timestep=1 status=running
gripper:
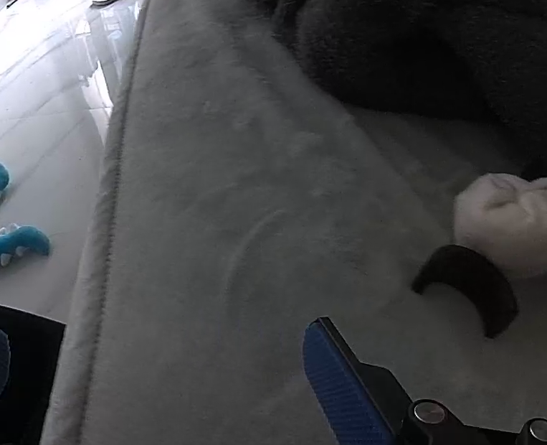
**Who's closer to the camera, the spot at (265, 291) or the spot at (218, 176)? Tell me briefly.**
The closer one is the spot at (265, 291).

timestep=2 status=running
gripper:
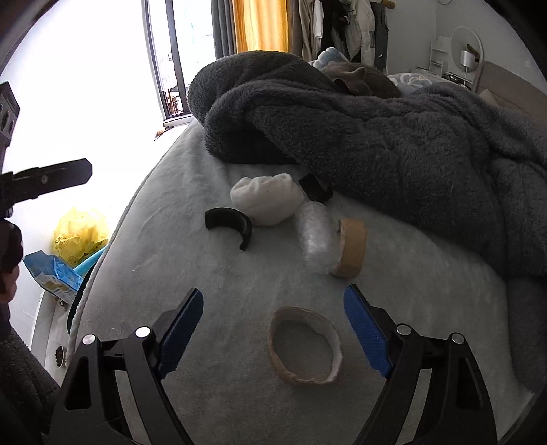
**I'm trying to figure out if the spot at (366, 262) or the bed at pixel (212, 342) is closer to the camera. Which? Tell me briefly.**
That would be the bed at pixel (212, 342).

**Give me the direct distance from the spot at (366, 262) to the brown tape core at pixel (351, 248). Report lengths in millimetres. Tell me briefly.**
Best guess: 48 millimetres.

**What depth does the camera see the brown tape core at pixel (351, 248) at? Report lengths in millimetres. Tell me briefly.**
Roughly 139 millimetres.

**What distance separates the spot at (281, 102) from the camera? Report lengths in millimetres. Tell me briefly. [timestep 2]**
213 millimetres from the camera.

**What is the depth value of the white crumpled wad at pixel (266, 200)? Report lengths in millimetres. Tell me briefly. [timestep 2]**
Estimated at 171 millimetres.

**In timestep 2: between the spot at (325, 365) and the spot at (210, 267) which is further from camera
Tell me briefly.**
The spot at (210, 267) is deeper.

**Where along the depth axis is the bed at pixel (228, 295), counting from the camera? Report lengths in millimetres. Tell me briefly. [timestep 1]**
It's roughly 185 millimetres from the lens.

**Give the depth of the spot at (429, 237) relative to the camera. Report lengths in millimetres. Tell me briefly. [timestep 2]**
Maybe 194 millimetres.

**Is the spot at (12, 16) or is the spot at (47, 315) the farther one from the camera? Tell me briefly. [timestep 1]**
Looks like the spot at (12, 16).

